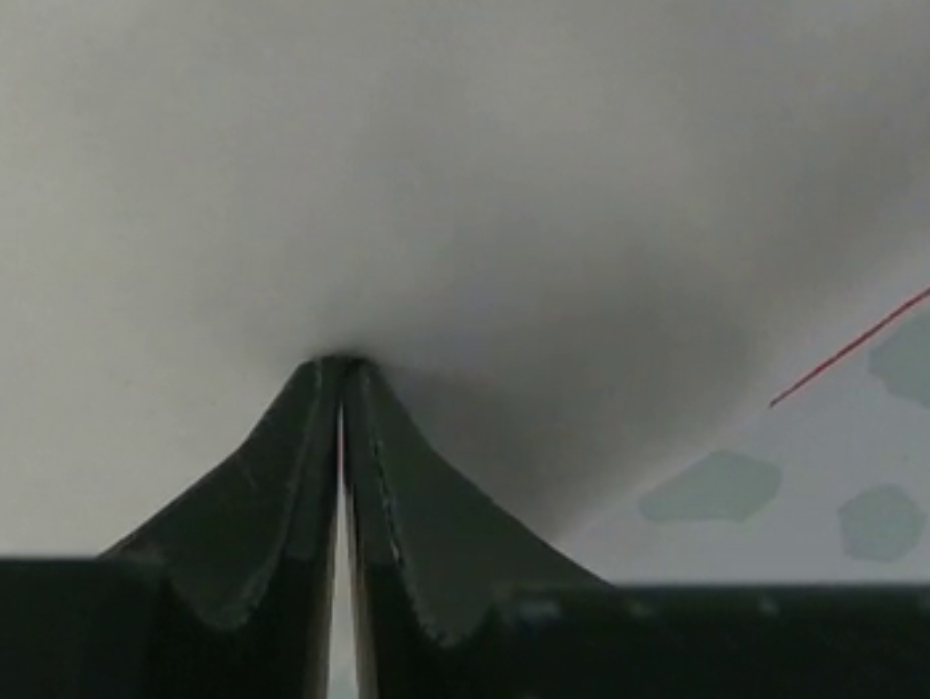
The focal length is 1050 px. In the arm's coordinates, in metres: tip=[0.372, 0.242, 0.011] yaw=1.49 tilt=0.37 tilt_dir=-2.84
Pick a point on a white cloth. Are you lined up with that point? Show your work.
White cloth: at (543, 6)
Going straight down, the gripper lands at: (339, 376)
Error right in the picture ≈ 0.025 m
Error up in the picture ≈ 0.056 m
Picture right, in the arm's axes = (cos(yaw), sin(yaw)) = (cos(1.49), sin(1.49)) = (0.081, 0.997)
Picture up, in the arm's axes = (-sin(yaw), cos(yaw)) = (-0.997, 0.081)
Move = error right × picture right + error up × picture up = 0.025 × (0.081, 0.997) + 0.056 × (-0.997, 0.081) = (-0.054, 0.029) m
Target = tip + move = (0.372, 0.242) + (-0.054, 0.029) = (0.318, 0.271) m
Distance to move = √((-0.054)² + 0.029²) = 0.061 m
Lined up (within 0.02 m)? 0.061 ≥ 0.02, so no
